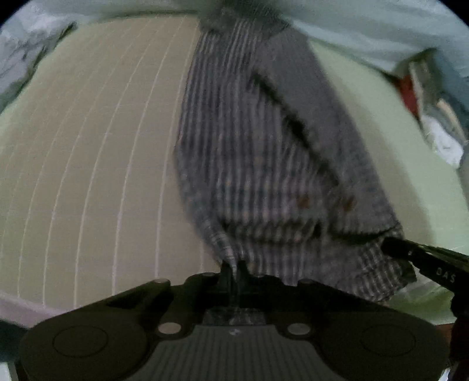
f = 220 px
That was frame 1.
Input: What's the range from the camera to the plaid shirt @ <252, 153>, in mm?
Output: It's 194 millimetres away.
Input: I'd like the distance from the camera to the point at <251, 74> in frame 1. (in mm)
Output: Estimated at 256 millimetres.
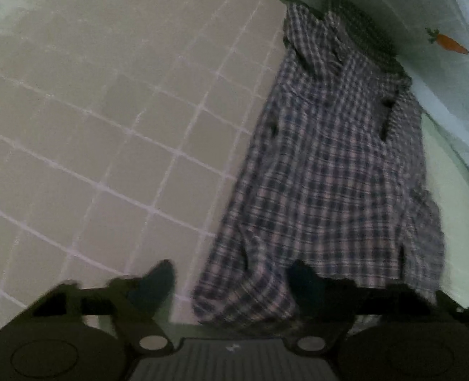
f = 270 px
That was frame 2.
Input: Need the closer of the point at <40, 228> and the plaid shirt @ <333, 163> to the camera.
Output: Pretty sure it's the point at <40, 228>.
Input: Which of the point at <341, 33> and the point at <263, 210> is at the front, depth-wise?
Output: Looks like the point at <263, 210>.
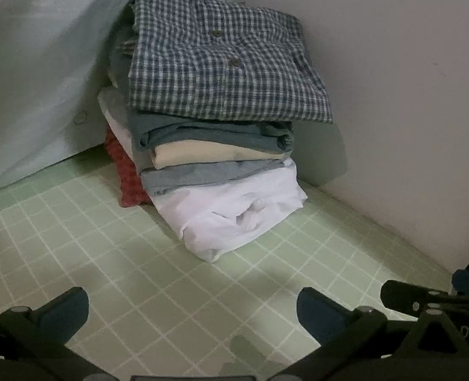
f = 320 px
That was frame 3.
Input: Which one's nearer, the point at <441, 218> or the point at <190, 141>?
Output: That's the point at <190, 141>.
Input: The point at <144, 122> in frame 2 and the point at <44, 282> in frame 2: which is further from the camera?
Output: The point at <144, 122> in frame 2 is deeper.
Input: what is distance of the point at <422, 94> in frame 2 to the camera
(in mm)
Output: About 399 millimetres.
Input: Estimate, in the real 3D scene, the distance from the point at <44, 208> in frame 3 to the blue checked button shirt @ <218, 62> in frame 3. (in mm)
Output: Best guess: 331 millimetres.
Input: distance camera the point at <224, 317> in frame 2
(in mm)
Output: Its depth is about 155 millimetres.
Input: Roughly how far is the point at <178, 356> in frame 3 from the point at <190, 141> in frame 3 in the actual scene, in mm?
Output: roughly 243 millimetres
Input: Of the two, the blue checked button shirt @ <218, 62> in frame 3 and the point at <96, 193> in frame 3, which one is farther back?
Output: the point at <96, 193> in frame 3
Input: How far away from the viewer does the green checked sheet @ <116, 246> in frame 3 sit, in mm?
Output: Depth: 390 millimetres.
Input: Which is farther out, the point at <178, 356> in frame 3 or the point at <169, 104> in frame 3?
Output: Looks like the point at <169, 104> in frame 3.
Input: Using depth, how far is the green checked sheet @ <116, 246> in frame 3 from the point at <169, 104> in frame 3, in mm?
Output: Around 193 millimetres.
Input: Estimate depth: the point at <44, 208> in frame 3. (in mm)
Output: Roughly 425 millimetres.
